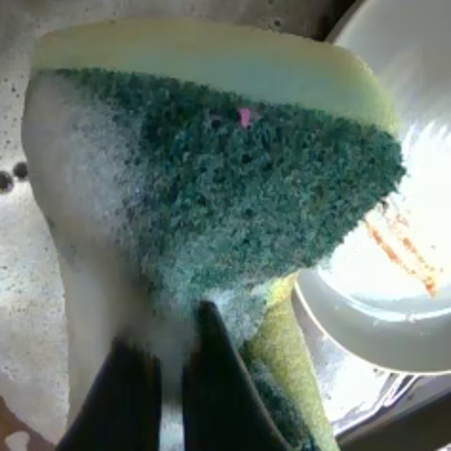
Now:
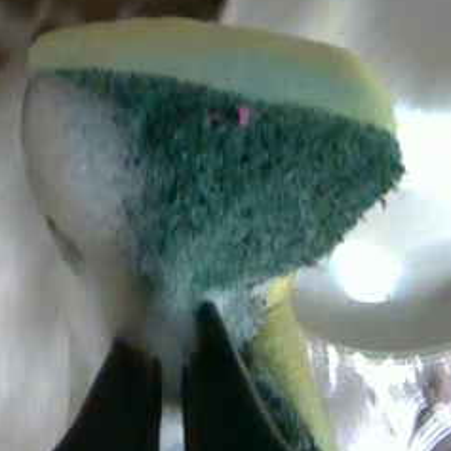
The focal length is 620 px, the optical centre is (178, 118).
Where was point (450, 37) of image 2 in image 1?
out of view
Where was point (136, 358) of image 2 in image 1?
on the gripper
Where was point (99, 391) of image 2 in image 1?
on the gripper
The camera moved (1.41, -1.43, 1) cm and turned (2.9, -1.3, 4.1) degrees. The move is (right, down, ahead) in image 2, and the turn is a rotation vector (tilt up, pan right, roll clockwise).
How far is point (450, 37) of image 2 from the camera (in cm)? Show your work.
Same point in image 1: out of view, so can't triangulate
Estimated depth ~ 22.6 cm
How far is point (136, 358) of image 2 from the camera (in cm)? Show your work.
Same point in image 1: it moves with the camera, so can't triangulate
Estimated depth ~ 7.5 cm
